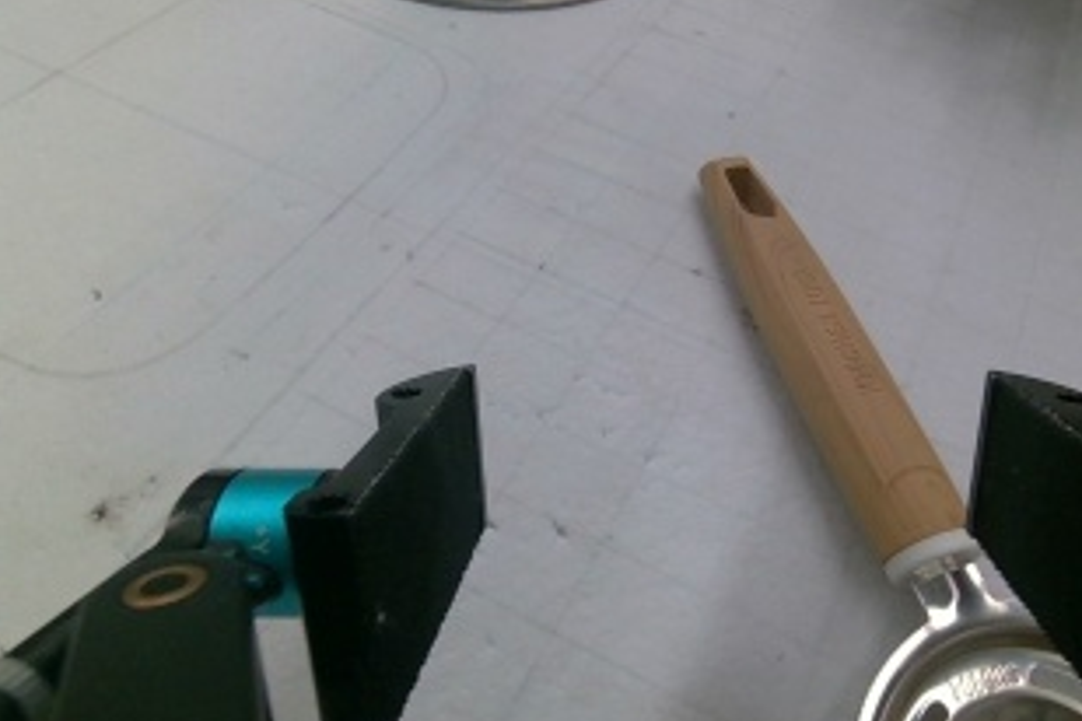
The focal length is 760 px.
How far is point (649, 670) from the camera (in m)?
0.141
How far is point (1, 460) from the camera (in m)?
0.149
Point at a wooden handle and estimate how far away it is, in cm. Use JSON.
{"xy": [898, 491], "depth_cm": 14.8}
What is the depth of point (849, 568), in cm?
15.7
